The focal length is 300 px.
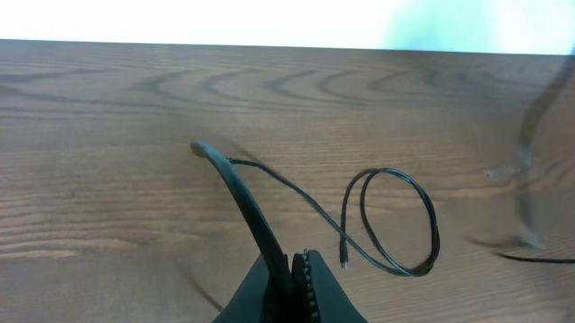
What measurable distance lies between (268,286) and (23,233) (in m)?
0.394

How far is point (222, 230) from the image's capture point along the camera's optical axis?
37.6 centimetres

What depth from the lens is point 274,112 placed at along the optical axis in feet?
1.599

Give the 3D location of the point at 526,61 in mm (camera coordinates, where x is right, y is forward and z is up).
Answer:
(591, 715, 248)

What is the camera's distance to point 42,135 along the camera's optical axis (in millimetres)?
393

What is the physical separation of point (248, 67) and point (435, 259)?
16.86 inches

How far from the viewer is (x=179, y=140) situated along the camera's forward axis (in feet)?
1.404

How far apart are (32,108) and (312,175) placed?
1.329ft

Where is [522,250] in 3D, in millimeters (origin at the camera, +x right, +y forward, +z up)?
(363, 445, -138)

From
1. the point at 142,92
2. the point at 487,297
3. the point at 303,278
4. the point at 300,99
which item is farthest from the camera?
the point at 300,99

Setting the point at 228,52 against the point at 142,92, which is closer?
the point at 142,92

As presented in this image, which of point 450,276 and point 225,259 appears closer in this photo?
point 225,259

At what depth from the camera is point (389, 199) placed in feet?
1.463

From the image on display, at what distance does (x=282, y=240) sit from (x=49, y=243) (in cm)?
26.8

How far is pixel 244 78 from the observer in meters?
0.511

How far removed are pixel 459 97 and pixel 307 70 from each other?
0.321 meters

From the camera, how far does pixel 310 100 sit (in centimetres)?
51.5

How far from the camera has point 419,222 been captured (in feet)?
1.428

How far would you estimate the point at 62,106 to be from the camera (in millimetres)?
420

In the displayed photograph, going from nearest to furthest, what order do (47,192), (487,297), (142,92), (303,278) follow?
(303,278) → (47,192) → (487,297) → (142,92)

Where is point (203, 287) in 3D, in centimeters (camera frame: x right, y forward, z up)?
(-9.7, 34.0, -14.5)

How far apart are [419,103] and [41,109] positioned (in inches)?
24.39
